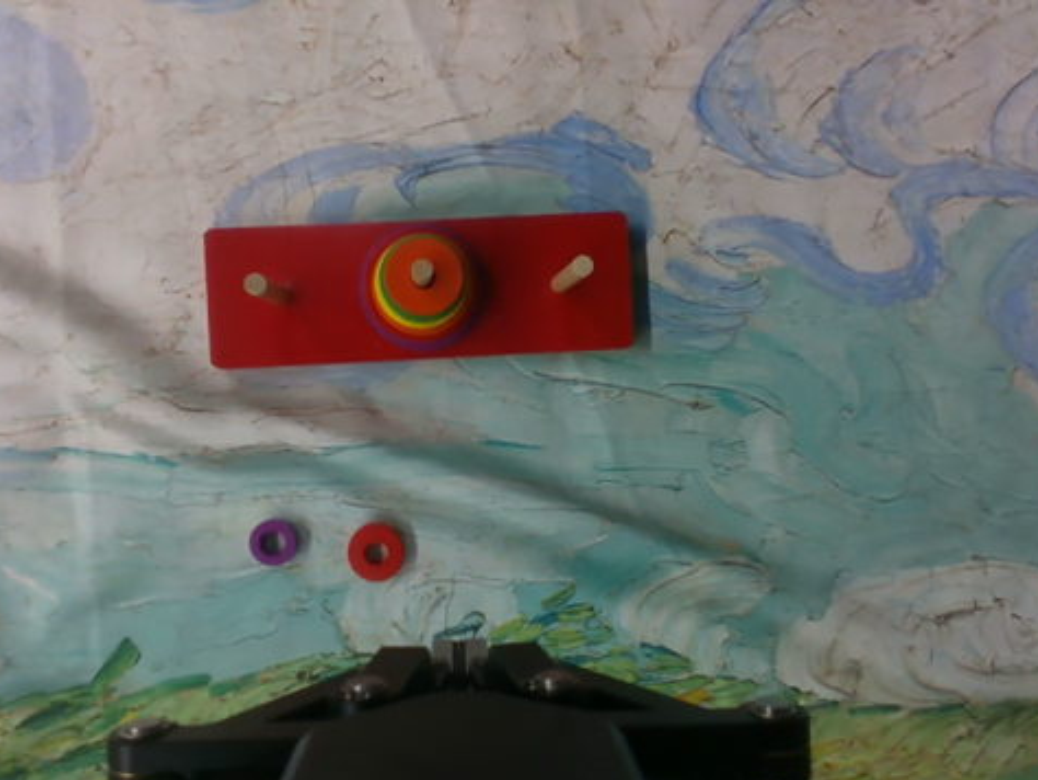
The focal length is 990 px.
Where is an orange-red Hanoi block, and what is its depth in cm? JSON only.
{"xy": [406, 292], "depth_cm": 37.3}
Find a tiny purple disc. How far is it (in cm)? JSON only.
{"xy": [274, 533], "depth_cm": 42.0}
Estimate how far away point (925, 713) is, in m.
0.43
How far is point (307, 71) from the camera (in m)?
0.43
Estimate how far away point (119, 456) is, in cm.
41.9
